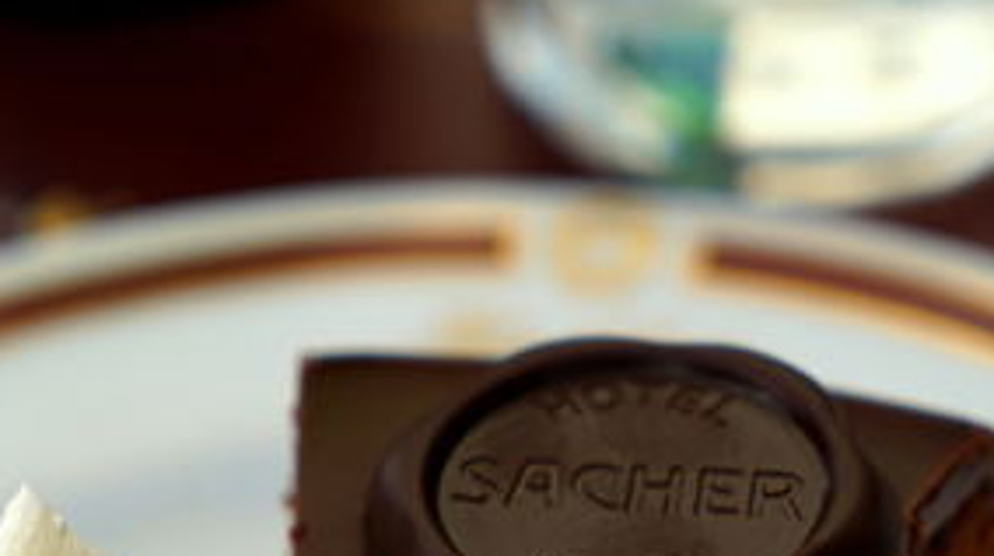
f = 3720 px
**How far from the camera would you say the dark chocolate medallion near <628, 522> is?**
It's 0.279 m away.

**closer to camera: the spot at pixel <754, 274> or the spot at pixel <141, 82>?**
Closer: the spot at pixel <754, 274>

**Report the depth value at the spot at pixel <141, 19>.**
Approximately 0.400 m.

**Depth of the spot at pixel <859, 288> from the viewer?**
0.337 m from the camera.

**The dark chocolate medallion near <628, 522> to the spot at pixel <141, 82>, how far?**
About 0.135 m apart.

